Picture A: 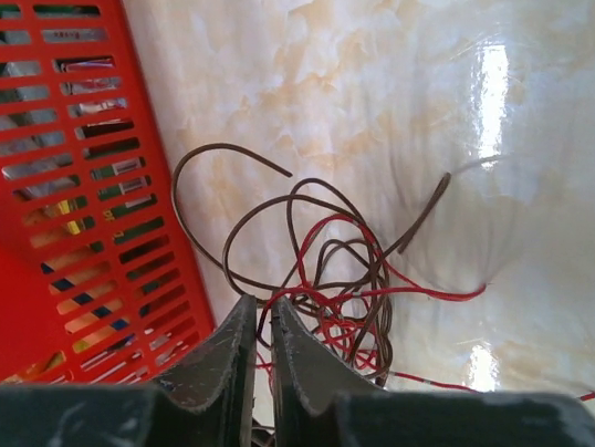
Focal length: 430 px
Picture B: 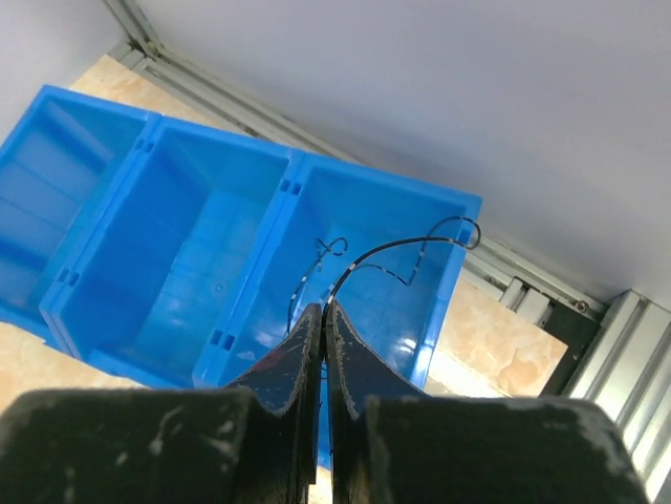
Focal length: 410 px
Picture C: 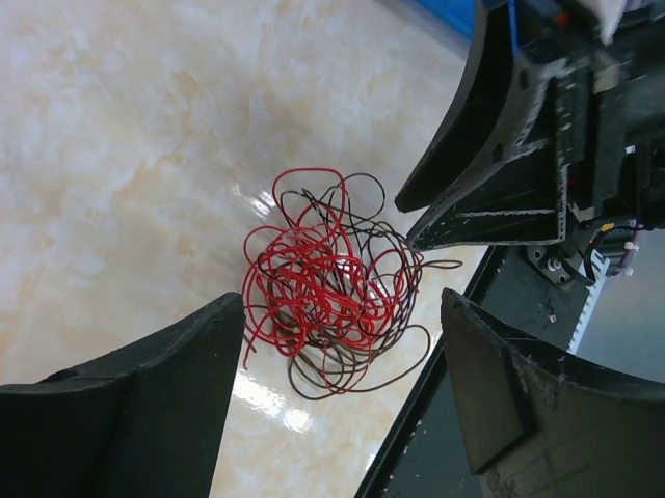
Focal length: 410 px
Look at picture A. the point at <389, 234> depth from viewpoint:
181 mm
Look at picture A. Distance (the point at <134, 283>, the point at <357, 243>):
186 mm
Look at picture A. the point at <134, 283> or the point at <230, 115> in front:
The point at <230, 115>
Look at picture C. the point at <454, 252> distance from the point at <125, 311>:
262 mm
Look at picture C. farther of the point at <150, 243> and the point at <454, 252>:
The point at <454, 252>
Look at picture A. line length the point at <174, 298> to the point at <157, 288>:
18 mm
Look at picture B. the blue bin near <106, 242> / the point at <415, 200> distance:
271 mm
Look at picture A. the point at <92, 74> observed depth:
294 mm
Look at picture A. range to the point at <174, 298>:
336 mm
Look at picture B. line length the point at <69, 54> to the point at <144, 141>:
322 mm
